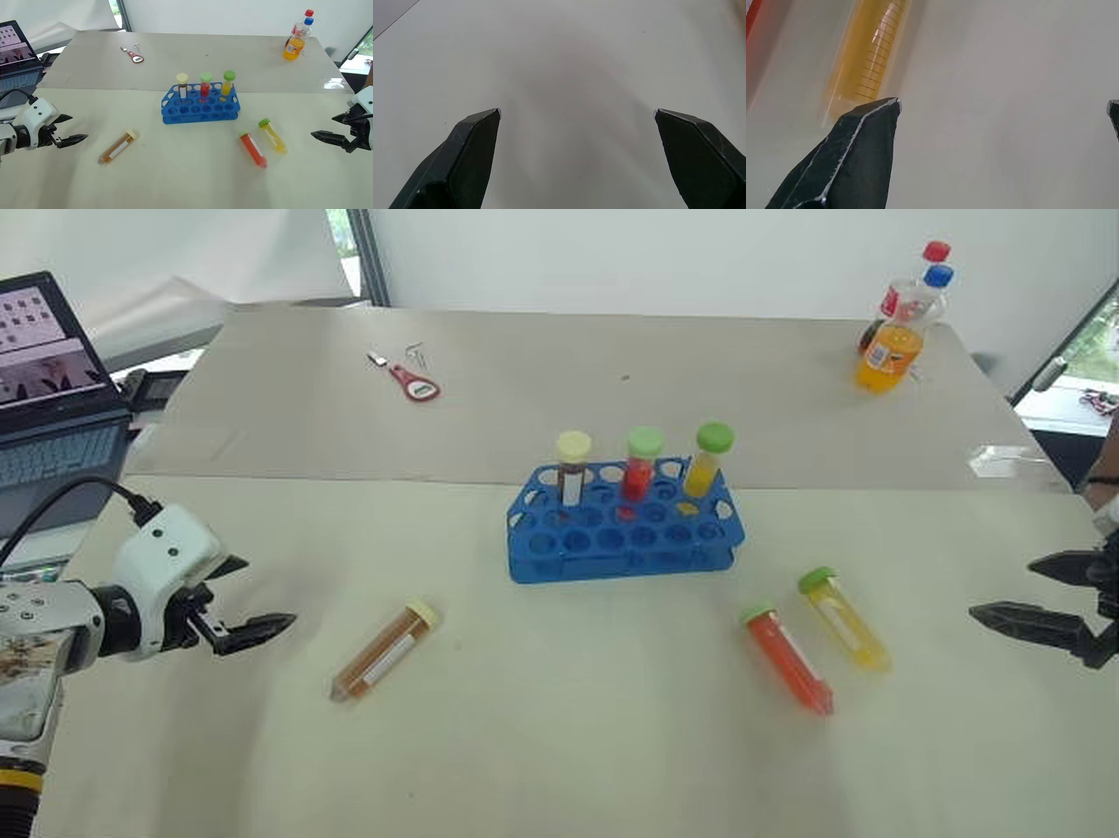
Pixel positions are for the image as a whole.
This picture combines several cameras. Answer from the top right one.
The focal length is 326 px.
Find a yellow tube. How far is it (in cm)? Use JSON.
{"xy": [878, 32], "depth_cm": 19.0}
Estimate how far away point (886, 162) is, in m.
0.08
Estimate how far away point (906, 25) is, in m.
0.22
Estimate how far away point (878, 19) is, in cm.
19.0
